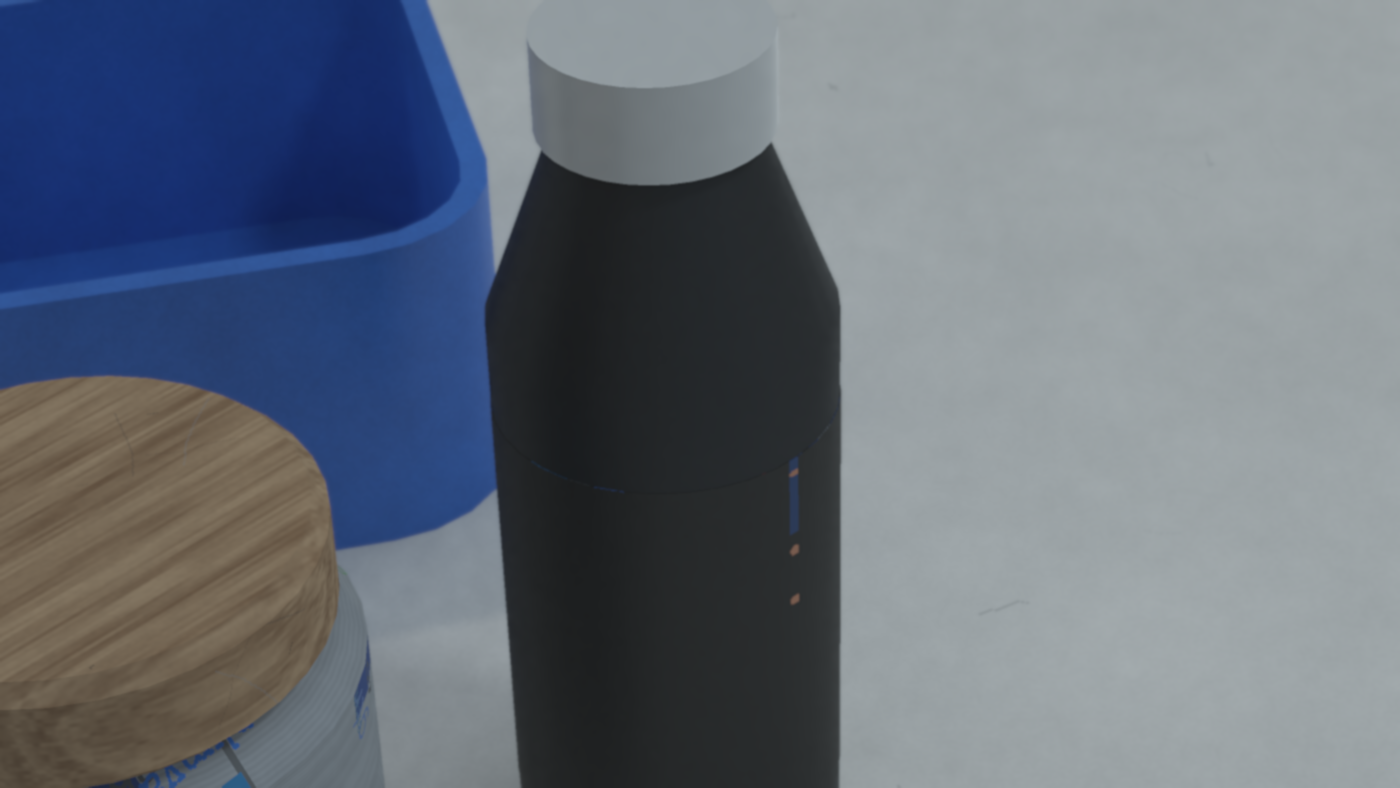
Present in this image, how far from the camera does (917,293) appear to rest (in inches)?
21.72

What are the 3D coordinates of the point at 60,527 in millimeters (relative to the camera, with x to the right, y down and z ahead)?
(-69, 14, 332)

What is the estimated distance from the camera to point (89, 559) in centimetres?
32.7

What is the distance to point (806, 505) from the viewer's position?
1.268 ft

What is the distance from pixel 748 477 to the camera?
1.236ft

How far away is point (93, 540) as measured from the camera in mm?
329

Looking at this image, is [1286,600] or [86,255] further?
[86,255]

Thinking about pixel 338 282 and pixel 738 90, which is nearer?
pixel 738 90

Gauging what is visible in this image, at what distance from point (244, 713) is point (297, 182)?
0.26 m

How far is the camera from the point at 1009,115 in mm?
604

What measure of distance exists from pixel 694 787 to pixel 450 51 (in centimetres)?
26.4

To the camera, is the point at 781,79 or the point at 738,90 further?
the point at 781,79

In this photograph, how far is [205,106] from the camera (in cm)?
55.4

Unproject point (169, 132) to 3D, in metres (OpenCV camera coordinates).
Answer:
(-0.096, -0.048, 0.555)

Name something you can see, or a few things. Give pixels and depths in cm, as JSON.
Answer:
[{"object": "bottle", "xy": [666, 414], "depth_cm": 36.8}]

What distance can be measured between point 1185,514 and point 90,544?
0.22 meters

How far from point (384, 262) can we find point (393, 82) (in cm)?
9.0

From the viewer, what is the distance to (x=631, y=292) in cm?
36.4
